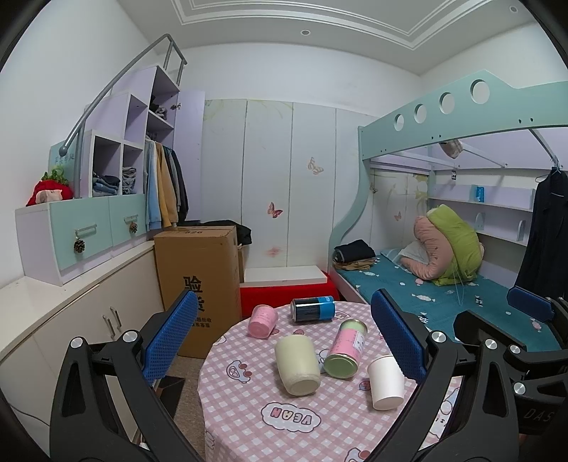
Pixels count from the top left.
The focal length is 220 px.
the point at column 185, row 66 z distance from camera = 1.48 meters
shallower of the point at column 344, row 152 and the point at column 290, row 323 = The point at column 290, row 323
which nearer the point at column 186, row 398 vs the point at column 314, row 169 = The point at column 186, row 398
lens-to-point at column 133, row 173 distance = 1.04 meters
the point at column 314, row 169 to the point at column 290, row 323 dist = 1.49 meters
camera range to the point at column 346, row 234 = 1.92 meters
